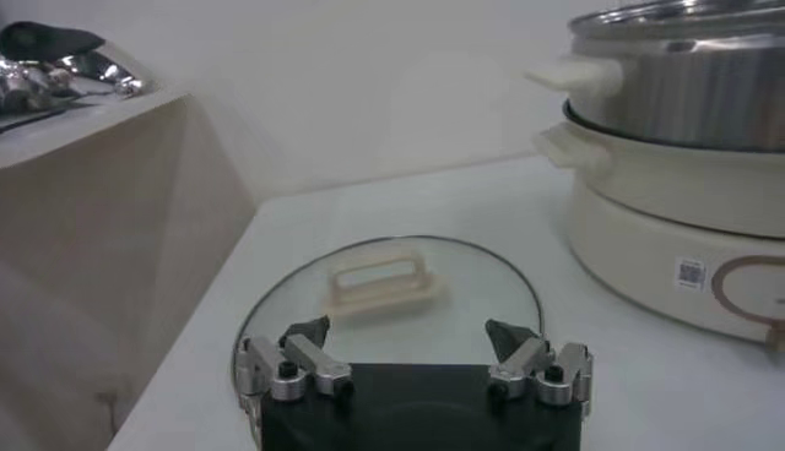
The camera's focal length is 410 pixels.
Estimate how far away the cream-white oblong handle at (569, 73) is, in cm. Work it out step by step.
Real size ≈ 7.1 cm
Edges: (532, 69), (623, 79)
Size in pixels = √((623 − 532)² + (79 − 69)²) = 92 px
Depth = focal length × real size ÷ size in pixels = 410 × 7.1 ÷ 92 = 31.6 cm
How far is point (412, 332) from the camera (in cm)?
36.7
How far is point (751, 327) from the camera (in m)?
0.281
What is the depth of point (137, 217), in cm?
74.3
